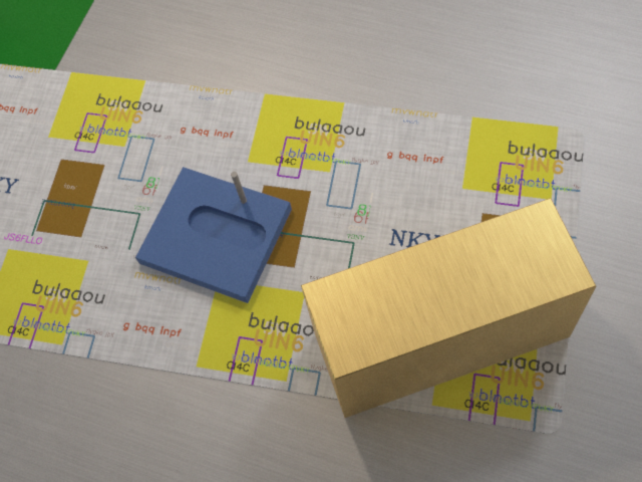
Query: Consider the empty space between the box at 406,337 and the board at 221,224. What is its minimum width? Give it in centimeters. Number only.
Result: 6.6
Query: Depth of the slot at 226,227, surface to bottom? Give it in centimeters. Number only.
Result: 0.7
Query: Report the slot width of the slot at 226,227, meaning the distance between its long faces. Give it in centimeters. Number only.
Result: 2.7
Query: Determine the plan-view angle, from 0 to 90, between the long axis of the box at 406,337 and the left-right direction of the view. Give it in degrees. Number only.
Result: 19
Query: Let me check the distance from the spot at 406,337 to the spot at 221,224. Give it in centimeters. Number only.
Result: 24.3
